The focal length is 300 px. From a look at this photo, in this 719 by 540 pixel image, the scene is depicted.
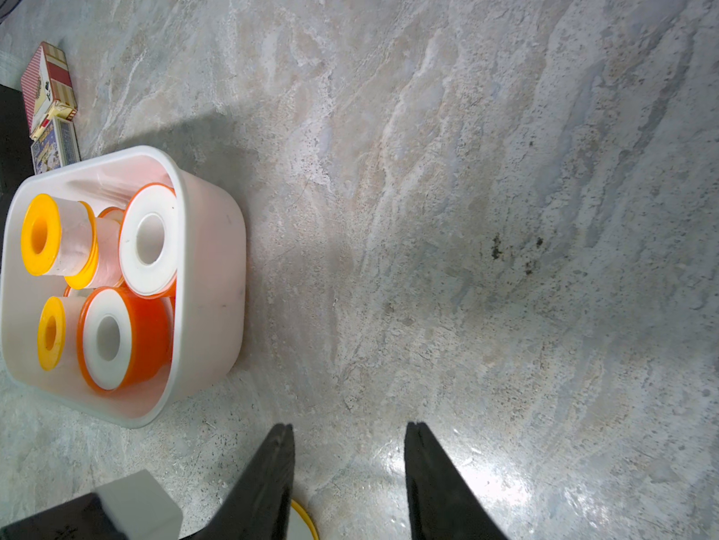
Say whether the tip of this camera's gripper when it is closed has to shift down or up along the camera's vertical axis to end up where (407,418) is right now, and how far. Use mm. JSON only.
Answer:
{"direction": "down", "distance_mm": 30}

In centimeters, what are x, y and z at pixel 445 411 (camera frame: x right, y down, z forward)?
(4.7, 7.2, 17.0)

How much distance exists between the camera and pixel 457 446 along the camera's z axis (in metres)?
0.17

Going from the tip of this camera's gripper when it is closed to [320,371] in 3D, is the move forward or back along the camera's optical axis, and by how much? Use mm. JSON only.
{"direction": "forward", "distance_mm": 104}

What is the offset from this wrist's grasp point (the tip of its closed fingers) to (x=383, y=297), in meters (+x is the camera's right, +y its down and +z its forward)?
(0.019, -0.034, 0.089)

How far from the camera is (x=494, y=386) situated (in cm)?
16.2

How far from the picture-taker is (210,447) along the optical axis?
0.774ft

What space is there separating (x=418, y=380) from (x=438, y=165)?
114 mm

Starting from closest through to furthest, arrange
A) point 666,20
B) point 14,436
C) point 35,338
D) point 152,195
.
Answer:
point 666,20
point 152,195
point 35,338
point 14,436

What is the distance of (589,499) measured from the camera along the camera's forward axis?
0.15 metres

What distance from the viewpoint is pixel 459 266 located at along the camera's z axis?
0.557 ft

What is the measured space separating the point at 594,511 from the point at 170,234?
261 mm

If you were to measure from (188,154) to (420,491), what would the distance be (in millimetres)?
280

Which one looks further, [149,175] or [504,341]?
[149,175]

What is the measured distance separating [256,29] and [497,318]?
25.9cm

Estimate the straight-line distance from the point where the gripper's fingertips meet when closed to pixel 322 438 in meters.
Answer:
0.12

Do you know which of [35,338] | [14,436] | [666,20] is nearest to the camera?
[666,20]

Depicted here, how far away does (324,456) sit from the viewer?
197 millimetres

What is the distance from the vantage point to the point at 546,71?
0.522ft

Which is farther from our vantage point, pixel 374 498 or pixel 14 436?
pixel 14 436

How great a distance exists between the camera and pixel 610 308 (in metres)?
0.15

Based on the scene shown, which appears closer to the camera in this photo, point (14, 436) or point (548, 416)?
point (548, 416)

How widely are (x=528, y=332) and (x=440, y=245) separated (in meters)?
0.06

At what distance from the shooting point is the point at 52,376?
0.760 ft

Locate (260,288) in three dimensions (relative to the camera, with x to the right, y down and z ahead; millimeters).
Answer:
(-73, 12, 220)

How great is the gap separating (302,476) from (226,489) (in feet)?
0.24

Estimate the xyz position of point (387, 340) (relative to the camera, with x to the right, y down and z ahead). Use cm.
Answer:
(1.6, 3.9, 18.3)
